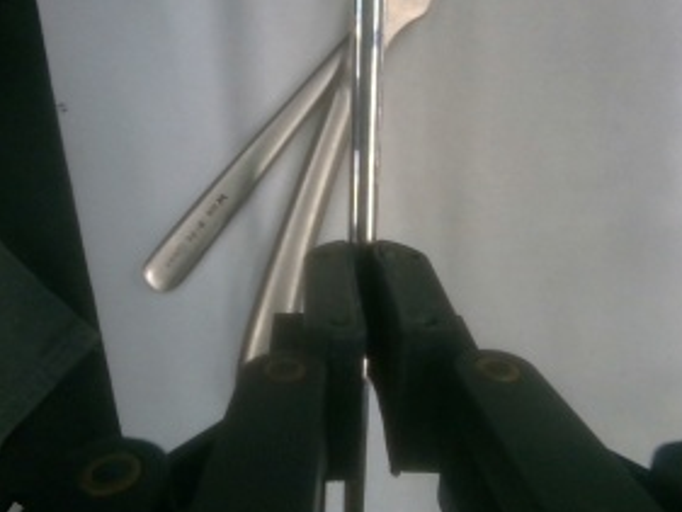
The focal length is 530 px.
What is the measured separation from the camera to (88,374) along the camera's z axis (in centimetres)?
21.3

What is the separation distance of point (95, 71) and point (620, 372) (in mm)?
209

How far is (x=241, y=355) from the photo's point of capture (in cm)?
17.3

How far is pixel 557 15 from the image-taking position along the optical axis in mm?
181

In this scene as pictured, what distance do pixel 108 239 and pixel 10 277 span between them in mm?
73

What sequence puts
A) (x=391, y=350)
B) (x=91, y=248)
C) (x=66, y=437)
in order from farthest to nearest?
(x=66, y=437)
(x=91, y=248)
(x=391, y=350)

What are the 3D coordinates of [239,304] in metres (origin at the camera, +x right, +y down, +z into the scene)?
(-0.034, 0.016, 0.175)

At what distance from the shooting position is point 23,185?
0.203m

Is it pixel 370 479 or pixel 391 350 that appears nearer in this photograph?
pixel 391 350

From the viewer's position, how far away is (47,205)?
0.671 ft

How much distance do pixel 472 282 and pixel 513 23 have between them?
8.9 cm

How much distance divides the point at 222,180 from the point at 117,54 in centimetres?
5.1

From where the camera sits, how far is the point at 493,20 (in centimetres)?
17.8

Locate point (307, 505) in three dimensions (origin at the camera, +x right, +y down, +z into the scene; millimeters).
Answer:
(-3, 22, 48)

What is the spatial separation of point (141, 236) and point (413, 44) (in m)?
0.109

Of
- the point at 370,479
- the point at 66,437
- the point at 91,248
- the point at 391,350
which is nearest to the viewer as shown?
the point at 391,350

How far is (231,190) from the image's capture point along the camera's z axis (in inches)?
6.61

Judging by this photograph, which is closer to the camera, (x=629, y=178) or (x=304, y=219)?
(x=304, y=219)

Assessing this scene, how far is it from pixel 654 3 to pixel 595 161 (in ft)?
0.189

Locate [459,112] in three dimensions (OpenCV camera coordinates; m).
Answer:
(0.040, -0.048, 0.179)

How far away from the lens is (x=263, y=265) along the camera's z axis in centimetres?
17.4

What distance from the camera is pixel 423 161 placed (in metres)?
0.179

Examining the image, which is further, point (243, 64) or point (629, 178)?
point (629, 178)
